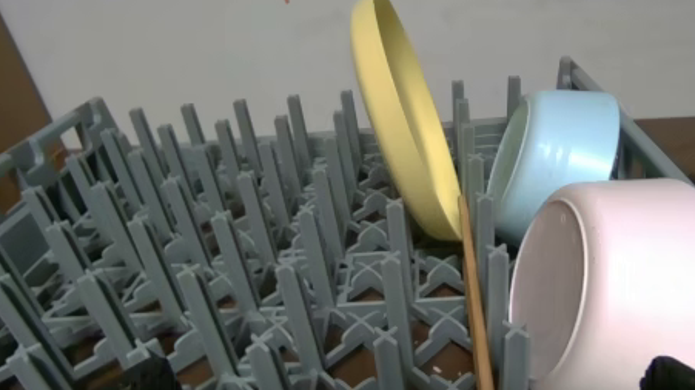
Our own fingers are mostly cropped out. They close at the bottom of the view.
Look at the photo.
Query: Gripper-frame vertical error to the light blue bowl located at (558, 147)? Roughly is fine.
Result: down: 2 centimeters
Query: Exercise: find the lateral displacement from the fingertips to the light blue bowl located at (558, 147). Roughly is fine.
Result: right: 9 centimeters
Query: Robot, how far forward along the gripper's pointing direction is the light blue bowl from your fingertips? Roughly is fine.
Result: 20 centimeters
